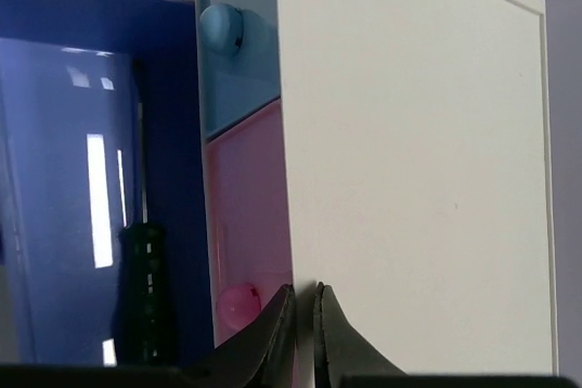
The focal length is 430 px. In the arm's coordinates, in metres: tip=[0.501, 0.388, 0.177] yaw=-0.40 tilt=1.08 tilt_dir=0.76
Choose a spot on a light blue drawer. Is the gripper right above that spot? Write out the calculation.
Light blue drawer: at (242, 79)
Going straight down, the gripper lands at: (305, 295)
Offset right in the image ≈ -0.019 m
Offset up in the image ≈ 0.078 m
Image right, in the arm's axes = (cos(yaw), sin(yaw)) = (cos(-0.40), sin(-0.40)) = (0.921, -0.389)
Image up, in the arm's axes = (-sin(yaw), cos(yaw)) = (0.389, 0.921)
Move = offset right × image right + offset up × image up = -0.019 × (0.921, -0.389) + 0.078 × (0.389, 0.921) = (0.013, 0.079) m
New position = tip + move = (0.501, 0.388) + (0.013, 0.079) = (0.514, 0.467) m
Distance to move = √(0.013² + 0.079²) = 0.080 m
Lined up (within 0.02 m)? 0.080 ≥ 0.02, so no
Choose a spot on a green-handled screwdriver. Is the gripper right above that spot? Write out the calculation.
Green-handled screwdriver: at (144, 291)
Going straight down, the gripper lands at: (305, 295)
Offset right in the image ≈ -0.020 m
Offset up in the image ≈ -0.004 m
Image right, in the arm's axes = (cos(yaw), sin(yaw)) = (cos(-0.40), sin(-0.40)) = (0.921, -0.389)
Image up, in the arm's axes = (-sin(yaw), cos(yaw)) = (0.389, 0.921)
Move = offset right × image right + offset up × image up = -0.020 × (0.921, -0.389) + (-0.004) × (0.389, 0.921) = (-0.020, 0.004) m
New position = tip + move = (0.501, 0.388) + (-0.020, 0.004) = (0.481, 0.392) m
Distance to move = √((-0.020)² + 0.004²) = 0.02040 m
Lined up (within 0.02 m)? 0.02040 ≥ 0.02, so no
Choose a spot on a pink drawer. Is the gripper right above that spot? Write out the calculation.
Pink drawer: at (247, 220)
Going straight down, the gripper lands at: (305, 295)
Offset right in the image ≈ -0.014 m
Offset up in the image ≈ 0.027 m
Image right, in the arm's axes = (cos(yaw), sin(yaw)) = (cos(-0.40), sin(-0.40)) = (0.921, -0.389)
Image up, in the arm's axes = (-sin(yaw), cos(yaw)) = (0.389, 0.921)
Move = offset right × image right + offset up × image up = -0.014 × (0.921, -0.389) + 0.027 × (0.389, 0.921) = (-0.002, 0.030) m
New position = tip + move = (0.501, 0.388) + (-0.002, 0.030) = (0.499, 0.418) m
Distance to move = √((-0.002)² + 0.030²) = 0.030 m
Lined up (within 0.02 m)? 0.030 ≥ 0.02, so no
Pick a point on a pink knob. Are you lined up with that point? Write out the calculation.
Pink knob: at (236, 302)
Going straight down, the gripper lands at: (305, 295)
Offset right in the image ≈ -0.017 m
Offset up in the image ≈ -0.004 m
Image right, in the arm's axes = (cos(yaw), sin(yaw)) = (cos(-0.40), sin(-0.40)) = (0.921, -0.389)
Image up, in the arm's axes = (-sin(yaw), cos(yaw)) = (0.389, 0.921)
Move = offset right × image right + offset up × image up = -0.017 × (0.921, -0.389) + (-0.004) × (0.389, 0.921) = (-0.017, 0.003) m
New position = tip + move = (0.501, 0.388) + (-0.017, 0.003) = (0.484, 0.391) m
Distance to move = √((-0.017)² + 0.003²) = 0.017 m
Lined up (within 0.02 m)? 0.017 < 0.02, so yes
